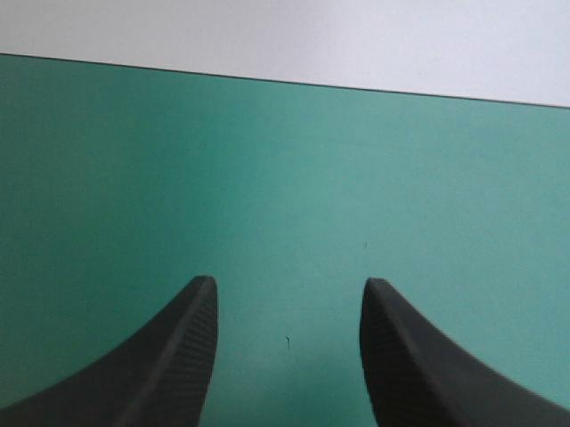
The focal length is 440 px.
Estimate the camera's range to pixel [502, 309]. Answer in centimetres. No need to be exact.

30 cm.

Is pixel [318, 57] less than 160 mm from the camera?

no

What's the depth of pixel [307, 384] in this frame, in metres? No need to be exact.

I'd estimate 0.30 m.

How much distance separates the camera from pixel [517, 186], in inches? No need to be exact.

Around 13 in.

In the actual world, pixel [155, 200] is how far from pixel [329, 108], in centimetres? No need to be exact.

That's roughly 16 cm.

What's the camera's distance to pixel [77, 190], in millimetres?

It's roughly 369 mm from the lens.

